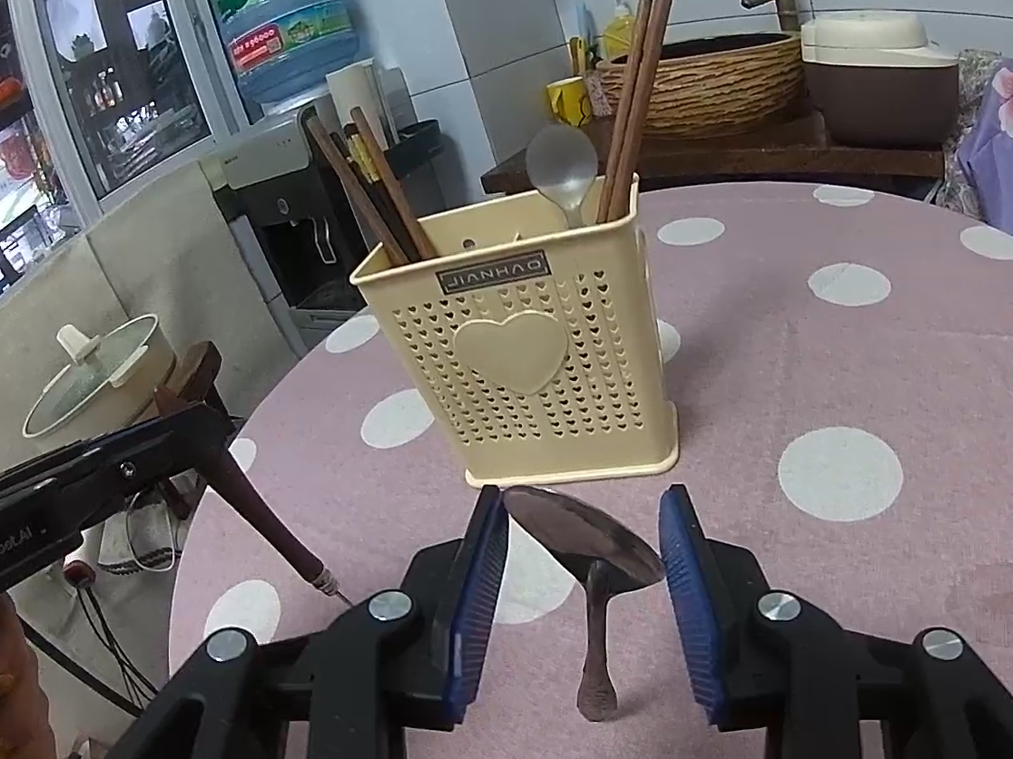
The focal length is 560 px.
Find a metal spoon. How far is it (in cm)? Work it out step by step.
Pixel: (560, 152)
Edge pixels: (525, 165), (592, 183)
Span in the image = √((592 - 525)² + (183 - 165)²) = 69 px
Actual span ≈ 3.5 cm
Depth = focal length · actual span / span in the image = 560 · 3.5 / 69 = 28.4 cm
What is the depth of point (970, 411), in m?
0.28
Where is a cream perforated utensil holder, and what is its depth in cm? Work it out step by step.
Pixel: (525, 336)
Edge pixels: (403, 364), (656, 322)
Span in the image = √((656 - 403)² + (364 - 322)²) = 256 px
Actual span ≈ 13.3 cm
Depth = focal length · actual span / span in the image = 560 · 13.3 / 256 = 29.1 cm
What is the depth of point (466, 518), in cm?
32.2
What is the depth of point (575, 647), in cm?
23.8
